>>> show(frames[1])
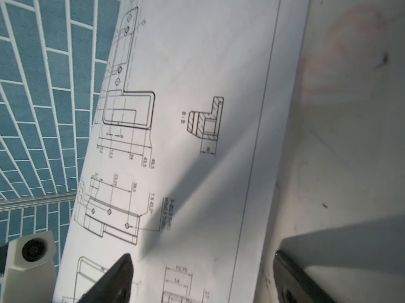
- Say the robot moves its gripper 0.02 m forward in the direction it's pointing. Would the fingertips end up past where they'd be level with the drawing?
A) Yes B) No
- B
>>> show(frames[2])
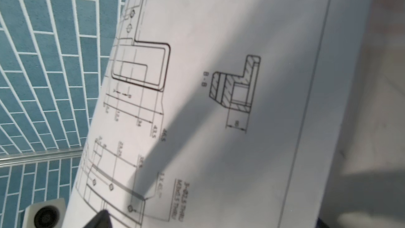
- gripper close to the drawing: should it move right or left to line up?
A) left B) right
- B
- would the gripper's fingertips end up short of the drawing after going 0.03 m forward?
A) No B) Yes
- A
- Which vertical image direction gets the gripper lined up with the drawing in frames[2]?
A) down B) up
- B
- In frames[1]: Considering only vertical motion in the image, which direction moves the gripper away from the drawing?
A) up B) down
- B
